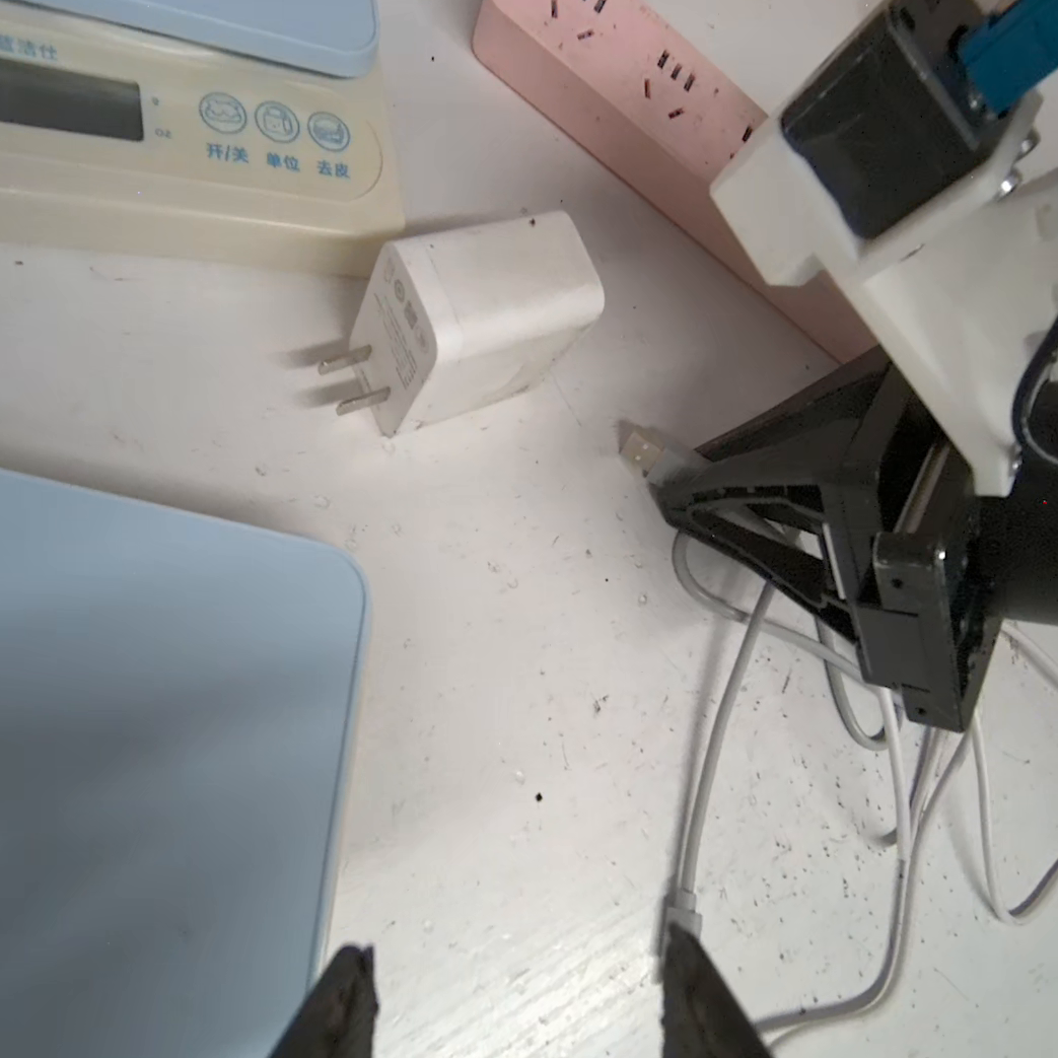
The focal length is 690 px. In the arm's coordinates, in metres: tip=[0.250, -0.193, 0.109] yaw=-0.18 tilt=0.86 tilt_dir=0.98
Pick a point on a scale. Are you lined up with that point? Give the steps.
Scale: at (20, 122)
Spot straight below the gripper: (353, 894)
Error right in the image ≈ -0.099 m
Error up in the image ≈ 0.173 m
Image right, in the arm's axes = (cos(yaw), sin(yaw)) = (cos(-0.18), sin(-0.18)) = (0.984, -0.179)
Image up, in the arm's axes = (-sin(yaw), cos(yaw)) = (0.179, 0.984)
Move = error right · image right + error up · image up = -0.099 · (0.984, -0.179) + 0.173 · (0.179, 0.984) = (-0.066, 0.188) m
Target = tip + move = (0.250, -0.193) + (-0.066, 0.188) = (0.184, -0.005) m
Distance to move = √((-0.066)² + 0.188²) = 0.199 m
Lined up (within 0.02 m)? 0.199 ≥ 0.02, so no
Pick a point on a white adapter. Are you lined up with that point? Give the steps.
White adapter: at (481, 299)
Spot straight below the gripper: (353, 894)
Error right in the image ≈ 0.011 m
Error up in the image ≈ 0.134 m
Image right, in the arm's axes = (cos(yaw), sin(yaw)) = (cos(-0.18), sin(-0.18)) = (0.984, -0.179)
Image up, in the arm's axes = (-sin(yaw), cos(yaw)) = (0.179, 0.984)
Move = error right · image right + error up · image up = 0.011 · (0.984, -0.179) + 0.134 · (0.179, 0.984) = (0.035, 0.130) m
Target = tip + move = (0.250, -0.193) + (0.035, 0.130) = (0.285, -0.063) m
Distance to move = √(0.035² + 0.130²) = 0.135 m
Lined up (within 0.02 m)? 0.135 ≥ 0.02, so no
